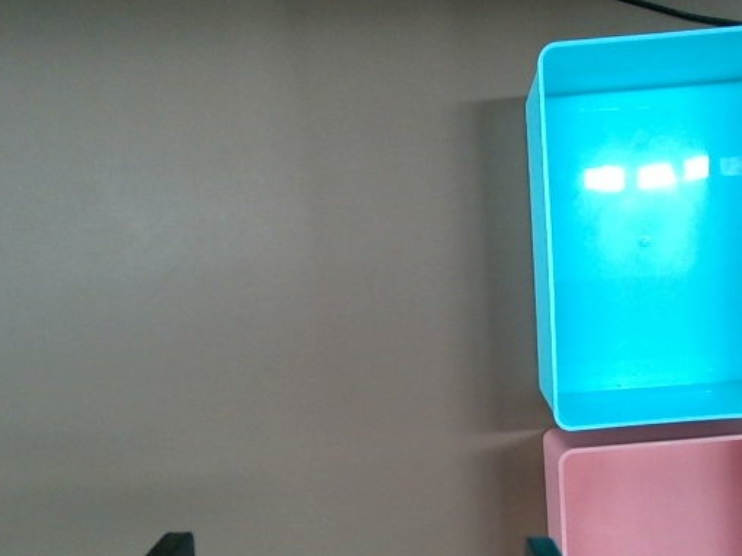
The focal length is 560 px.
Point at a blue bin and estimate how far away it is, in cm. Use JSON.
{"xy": [683, 147], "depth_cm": 55.4}
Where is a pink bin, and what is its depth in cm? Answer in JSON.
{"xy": [706, 534], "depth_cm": 59.5}
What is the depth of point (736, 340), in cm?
57.3
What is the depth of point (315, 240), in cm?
56.8
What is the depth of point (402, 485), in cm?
59.6
